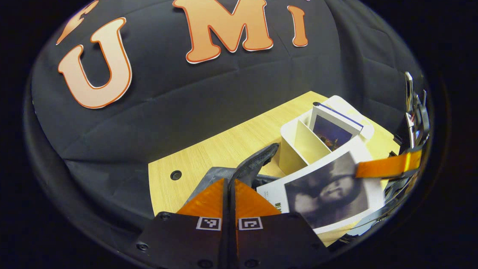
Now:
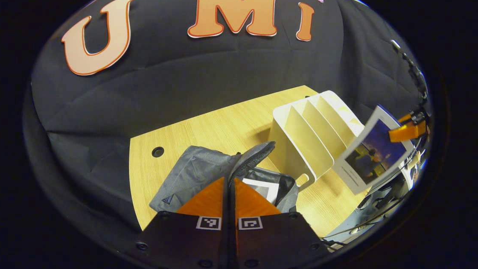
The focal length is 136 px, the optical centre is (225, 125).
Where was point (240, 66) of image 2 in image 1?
[244, 84]
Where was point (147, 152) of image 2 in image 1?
[165, 175]
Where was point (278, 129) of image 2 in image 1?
[287, 146]
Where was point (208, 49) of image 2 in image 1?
[209, 73]
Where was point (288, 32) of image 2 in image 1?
[284, 40]
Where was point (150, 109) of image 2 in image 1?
[164, 135]
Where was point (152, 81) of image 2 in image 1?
[161, 110]
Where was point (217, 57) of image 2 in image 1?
[220, 79]
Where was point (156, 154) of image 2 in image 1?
[175, 177]
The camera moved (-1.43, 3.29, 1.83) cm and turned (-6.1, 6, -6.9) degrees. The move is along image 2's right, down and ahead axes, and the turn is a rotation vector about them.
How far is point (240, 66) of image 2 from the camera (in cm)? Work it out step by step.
Same point in image 1: (244, 84)
Lens distortion: too large to triangulate
Depth ≈ 52.5 cm
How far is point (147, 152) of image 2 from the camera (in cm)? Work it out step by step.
Same point in image 1: (165, 175)
Lens distortion: too large to triangulate
Depth ≈ 50.9 cm
